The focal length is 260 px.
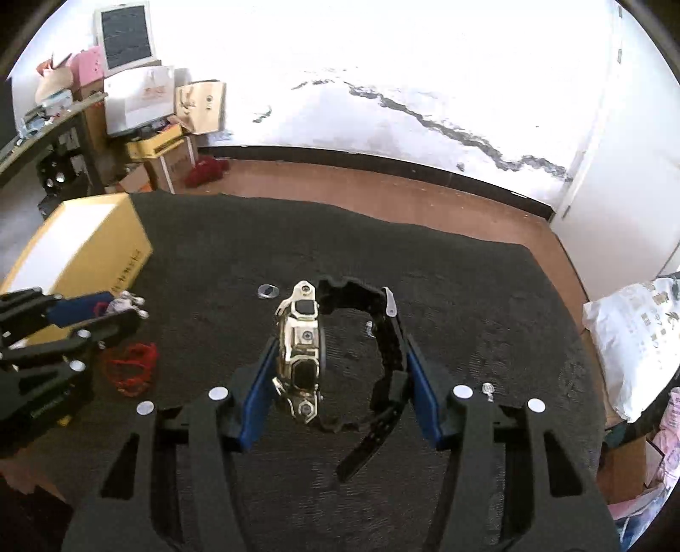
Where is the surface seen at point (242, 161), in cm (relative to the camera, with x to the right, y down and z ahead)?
(-66.0, -77.7, 151.4)

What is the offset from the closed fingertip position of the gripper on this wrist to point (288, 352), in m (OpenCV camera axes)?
(-0.020, -0.010, -0.041)

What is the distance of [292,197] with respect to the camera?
1.23 meters

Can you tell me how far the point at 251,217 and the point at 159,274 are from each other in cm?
17.0

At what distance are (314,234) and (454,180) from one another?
4.395 feet

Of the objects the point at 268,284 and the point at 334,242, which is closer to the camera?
the point at 268,284

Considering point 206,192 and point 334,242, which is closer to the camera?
point 334,242

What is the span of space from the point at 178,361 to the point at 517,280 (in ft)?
1.52

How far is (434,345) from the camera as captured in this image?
261 millimetres

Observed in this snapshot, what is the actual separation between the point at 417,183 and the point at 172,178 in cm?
143.2

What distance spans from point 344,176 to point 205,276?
1.26 metres

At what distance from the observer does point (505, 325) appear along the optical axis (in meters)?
0.28

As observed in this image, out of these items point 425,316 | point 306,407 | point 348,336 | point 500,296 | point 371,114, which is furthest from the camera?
point 371,114

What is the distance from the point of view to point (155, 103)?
3.047 ft

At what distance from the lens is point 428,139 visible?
124.5 centimetres

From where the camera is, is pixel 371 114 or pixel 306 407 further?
pixel 371 114

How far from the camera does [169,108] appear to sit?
3.501ft

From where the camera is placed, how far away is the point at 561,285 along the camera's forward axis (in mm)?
962

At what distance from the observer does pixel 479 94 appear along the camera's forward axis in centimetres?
97.2

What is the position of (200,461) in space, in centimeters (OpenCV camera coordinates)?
(-3.5, 4.5, 4.5)

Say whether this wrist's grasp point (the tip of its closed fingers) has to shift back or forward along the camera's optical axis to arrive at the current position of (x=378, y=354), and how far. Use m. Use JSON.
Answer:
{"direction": "forward", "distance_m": 0.123}

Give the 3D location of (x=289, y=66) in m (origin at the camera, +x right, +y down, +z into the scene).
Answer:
(-0.286, -1.154, 1.048)

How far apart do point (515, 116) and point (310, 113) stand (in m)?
1.17

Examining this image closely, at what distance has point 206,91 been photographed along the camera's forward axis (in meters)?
1.06

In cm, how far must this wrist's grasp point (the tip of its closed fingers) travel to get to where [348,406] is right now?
11.7

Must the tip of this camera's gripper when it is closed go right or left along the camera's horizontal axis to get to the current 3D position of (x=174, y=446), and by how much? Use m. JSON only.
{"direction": "left", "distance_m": 0.056}

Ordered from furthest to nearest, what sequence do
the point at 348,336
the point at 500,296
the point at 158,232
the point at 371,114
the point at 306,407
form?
the point at 371,114 → the point at 158,232 → the point at 500,296 → the point at 348,336 → the point at 306,407
